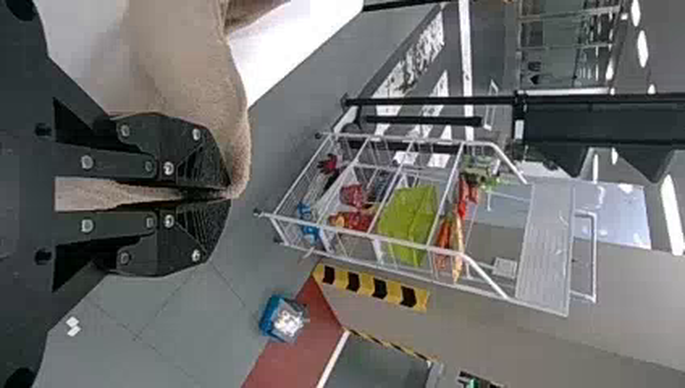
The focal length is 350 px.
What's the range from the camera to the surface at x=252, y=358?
77.8in, roughly.

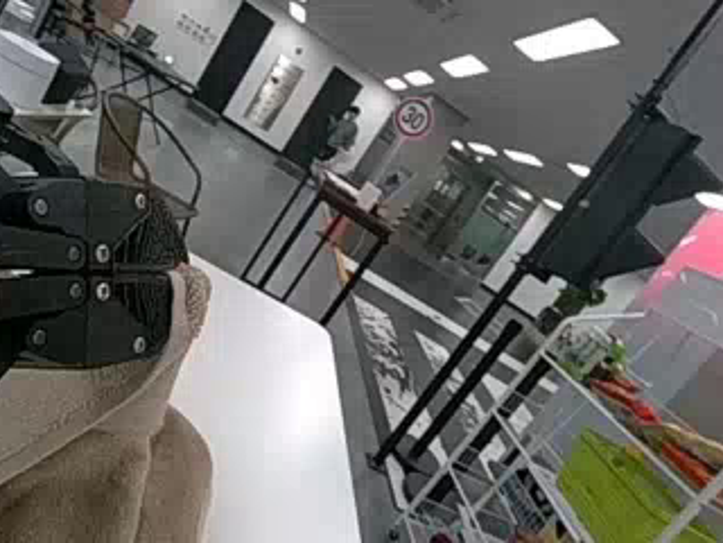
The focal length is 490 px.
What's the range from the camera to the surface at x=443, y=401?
142.7in, roughly.

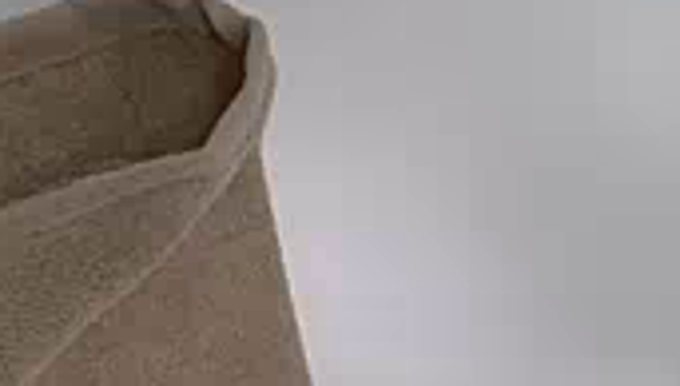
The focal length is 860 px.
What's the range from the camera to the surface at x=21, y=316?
9.5in, roughly.

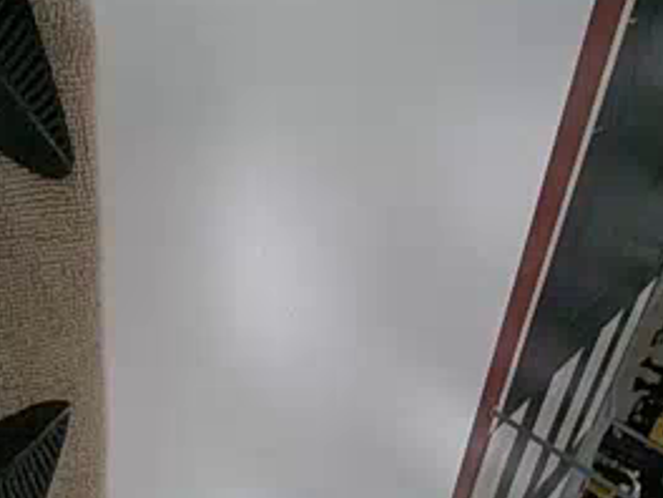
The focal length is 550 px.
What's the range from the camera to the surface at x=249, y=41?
7.3in, roughly.

